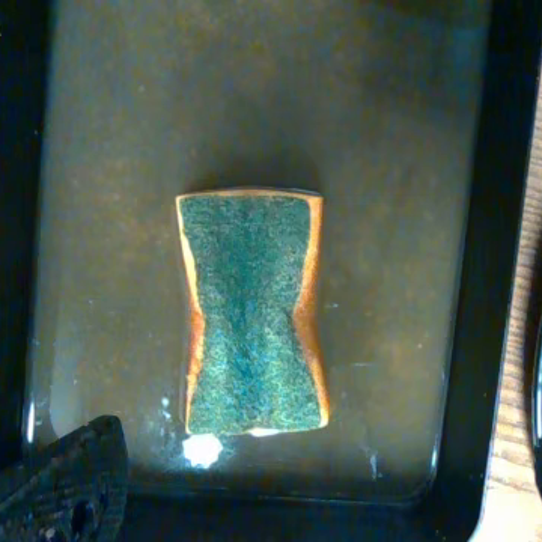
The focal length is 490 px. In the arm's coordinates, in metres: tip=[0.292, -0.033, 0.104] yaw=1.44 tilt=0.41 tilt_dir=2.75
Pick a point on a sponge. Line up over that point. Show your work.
Sponge: pixel (247, 228)
Spot straight below the gripper: (304, 352)
Gap right in the image ≈ -0.020 m
Gap up in the image ≈ 0.045 m
Image right, in the arm's axes = (cos(yaw), sin(yaw)) = (cos(1.44), sin(1.44)) = (0.130, 0.991)
Image up, in the arm's axes = (-sin(yaw), cos(yaw)) = (-0.991, 0.130)
Move = gap right * image right + gap up * image up = -0.020 * (0.130, 0.991) + 0.045 * (-0.991, 0.130) = (-0.047, -0.014) m
New position = tip + move = (0.292, -0.033) + (-0.047, -0.014) = (0.245, -0.047) m
Distance to move = sqrt((-0.047)^2 + (-0.014)^2) = 0.049 m
Lined up already (within 0.02 m)? 0.049 >= 0.02, so no
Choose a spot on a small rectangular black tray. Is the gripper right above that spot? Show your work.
Small rectangular black tray: pixel (9, 47)
Spot straight below the gripper: (304, 352)
Gap right in the image ≈ -0.102 m
Gap up in the image ≈ 0.107 m
Image right, in the arm's axes = (cos(yaw), sin(yaw)) = (cos(1.44), sin(1.44)) = (0.130, 0.991)
Image up, in the arm's axes = (-sin(yaw), cos(yaw)) = (-0.991, 0.130)
Move = gap right * image right + gap up * image up = -0.102 * (0.130, 0.991) + 0.107 * (-0.991, 0.130) = (-0.119, -0.087) m
New position = tip + move = (0.292, -0.033) + (-0.119, -0.087) = (0.173, -0.120) m
Distance to move = sqrt((-0.119)^2 + (-0.087)^2) = 0.147 m
Lined up (within 0.02 m)? 0.147 >= 0.02, so no
